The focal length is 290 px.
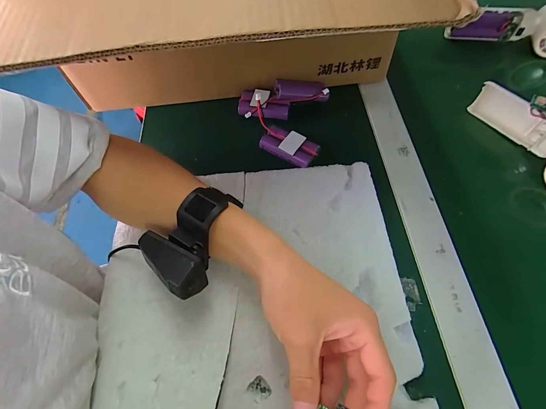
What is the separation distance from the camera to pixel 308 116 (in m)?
0.40

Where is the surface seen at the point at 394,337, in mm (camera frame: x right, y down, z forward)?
(103, 113, 255)

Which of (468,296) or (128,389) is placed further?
(468,296)

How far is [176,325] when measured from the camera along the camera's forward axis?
0.26 m

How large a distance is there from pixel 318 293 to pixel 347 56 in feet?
0.95

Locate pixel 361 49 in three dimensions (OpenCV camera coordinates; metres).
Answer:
(0.104, -0.183, 0.345)

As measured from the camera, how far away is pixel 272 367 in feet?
0.81

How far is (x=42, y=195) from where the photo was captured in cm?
23.9

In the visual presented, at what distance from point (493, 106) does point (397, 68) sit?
0.20 m

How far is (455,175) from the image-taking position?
0.43 meters

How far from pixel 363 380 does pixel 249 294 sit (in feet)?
0.38

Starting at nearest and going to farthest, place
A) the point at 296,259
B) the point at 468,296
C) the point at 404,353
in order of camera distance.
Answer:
the point at 296,259
the point at 404,353
the point at 468,296

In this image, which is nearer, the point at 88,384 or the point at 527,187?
the point at 88,384

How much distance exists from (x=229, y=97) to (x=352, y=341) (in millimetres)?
335

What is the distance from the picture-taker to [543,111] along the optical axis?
0.32 meters

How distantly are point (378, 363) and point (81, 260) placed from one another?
0.26 metres

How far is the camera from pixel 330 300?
0.677 feet

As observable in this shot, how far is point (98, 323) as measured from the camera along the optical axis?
0.27m

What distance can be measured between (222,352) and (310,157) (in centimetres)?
21.9

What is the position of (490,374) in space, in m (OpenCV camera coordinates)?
(0.180, 0.141, 0.251)

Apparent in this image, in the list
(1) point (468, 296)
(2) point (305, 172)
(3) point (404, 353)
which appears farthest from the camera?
(2) point (305, 172)

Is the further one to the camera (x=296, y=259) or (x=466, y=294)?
(x=466, y=294)

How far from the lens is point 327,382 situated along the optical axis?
0.724 ft
